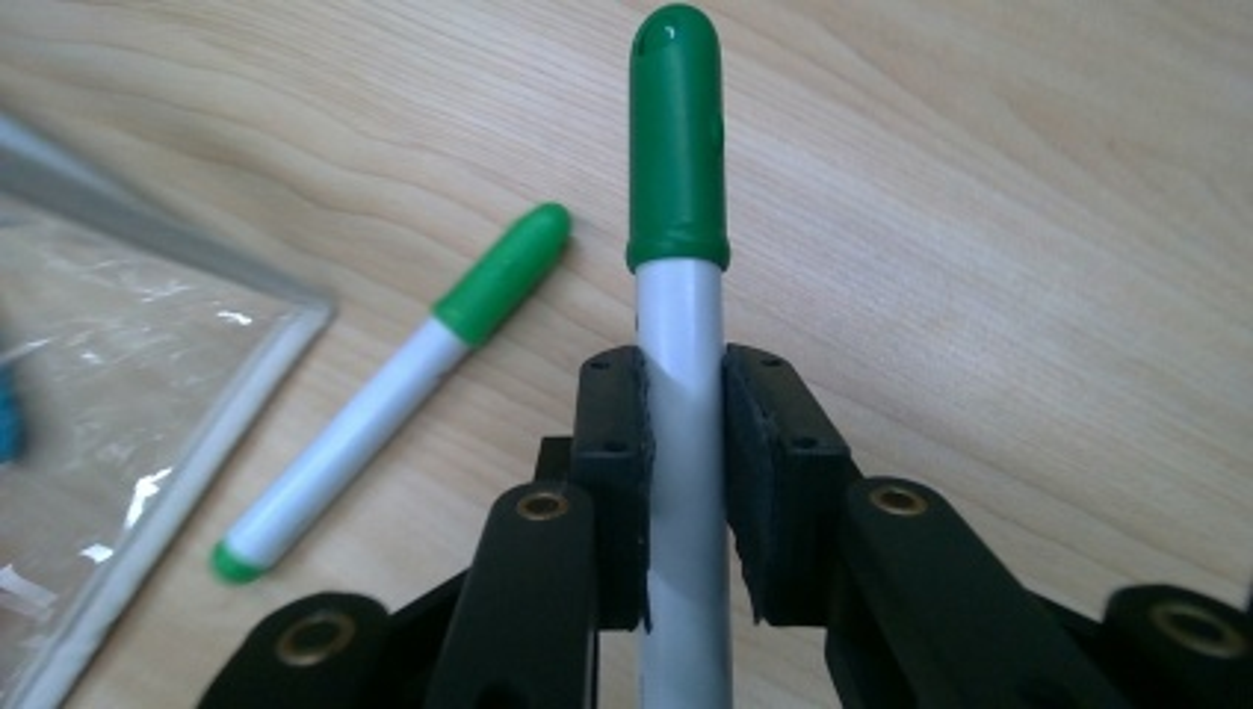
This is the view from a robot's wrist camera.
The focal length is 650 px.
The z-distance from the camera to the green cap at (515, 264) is 7 inches.
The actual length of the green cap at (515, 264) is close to 2 inches.
